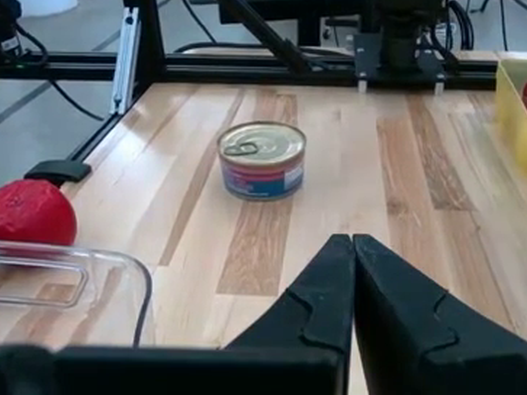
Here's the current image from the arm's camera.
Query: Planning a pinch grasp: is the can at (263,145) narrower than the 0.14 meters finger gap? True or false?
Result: true
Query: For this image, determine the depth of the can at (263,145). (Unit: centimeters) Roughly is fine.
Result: 45 centimeters
